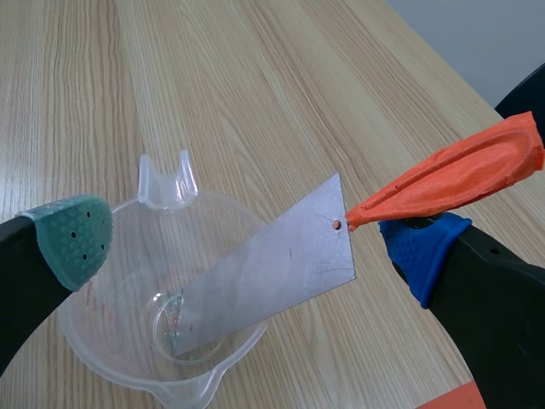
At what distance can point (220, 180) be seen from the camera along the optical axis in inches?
11.64

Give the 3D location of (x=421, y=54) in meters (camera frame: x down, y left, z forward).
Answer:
(-0.211, -0.203, 0.468)

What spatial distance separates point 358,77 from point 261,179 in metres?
0.208

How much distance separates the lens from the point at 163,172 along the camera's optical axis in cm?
29.1

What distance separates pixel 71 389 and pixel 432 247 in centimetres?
21.9

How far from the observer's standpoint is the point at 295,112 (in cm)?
36.0

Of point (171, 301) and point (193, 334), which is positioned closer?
point (193, 334)

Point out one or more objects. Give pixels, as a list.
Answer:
- beaker (167,182)
- plate (272,273)

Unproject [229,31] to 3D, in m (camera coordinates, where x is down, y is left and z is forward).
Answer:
(-0.221, 0.063, 0.427)

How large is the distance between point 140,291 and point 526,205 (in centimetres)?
36.6

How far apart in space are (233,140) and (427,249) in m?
0.261

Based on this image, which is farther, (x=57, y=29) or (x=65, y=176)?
(x=57, y=29)

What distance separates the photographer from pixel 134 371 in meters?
0.203

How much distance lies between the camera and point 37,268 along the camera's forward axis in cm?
8.3

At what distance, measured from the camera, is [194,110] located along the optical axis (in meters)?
0.339

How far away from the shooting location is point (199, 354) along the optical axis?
21.5 cm

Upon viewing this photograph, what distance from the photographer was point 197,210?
275 mm

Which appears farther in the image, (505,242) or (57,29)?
(57,29)
